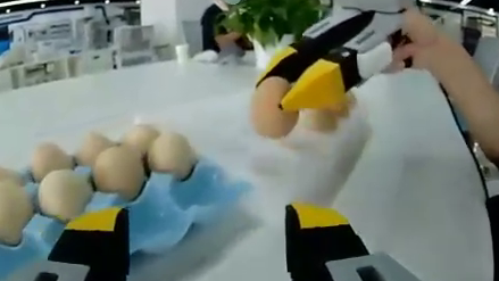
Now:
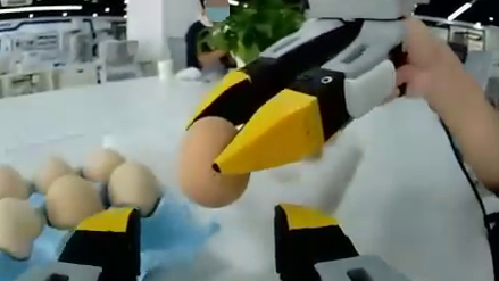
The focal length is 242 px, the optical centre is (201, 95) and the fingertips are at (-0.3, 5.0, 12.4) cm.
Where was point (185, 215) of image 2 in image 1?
[217, 178]
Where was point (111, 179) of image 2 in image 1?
[150, 149]
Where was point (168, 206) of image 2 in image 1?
[202, 170]
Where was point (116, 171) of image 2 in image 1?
[154, 142]
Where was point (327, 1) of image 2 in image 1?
out of view
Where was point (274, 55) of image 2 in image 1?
[312, 35]
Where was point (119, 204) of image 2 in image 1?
[160, 169]
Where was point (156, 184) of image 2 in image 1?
[191, 152]
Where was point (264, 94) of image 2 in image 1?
[307, 62]
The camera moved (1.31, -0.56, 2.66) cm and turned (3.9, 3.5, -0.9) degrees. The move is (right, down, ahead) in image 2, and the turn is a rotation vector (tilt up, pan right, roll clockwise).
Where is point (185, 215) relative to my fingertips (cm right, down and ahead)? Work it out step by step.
Match in image 1: (217, 178)
Lens distortion: too large to triangulate
Estimated depth ≈ 15.4 cm
Right of the camera ≈ -1.1 cm
Down from the camera ≈ 8.4 cm
Offset = (right, down, depth) − fingertips = (-1.1, 8.4, 15.4) − (-0.3, 5.0, 12.4) = (-0.8, 3.4, 3.0) cm
Between the fingers? no
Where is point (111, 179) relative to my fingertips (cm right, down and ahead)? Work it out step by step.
Match in image 1: (150, 149)
Lens distortion: too large to triangulate
Estimated depth ≈ 16.4 cm
Right of the camera ≈ -6.7 cm
Down from the camera ≈ 6.2 cm
Offset = (right, down, depth) − fingertips = (-6.7, 6.2, 16.4) − (-0.3, 5.0, 12.4) = (-6.4, 1.2, 4.0) cm
Between the fingers? no
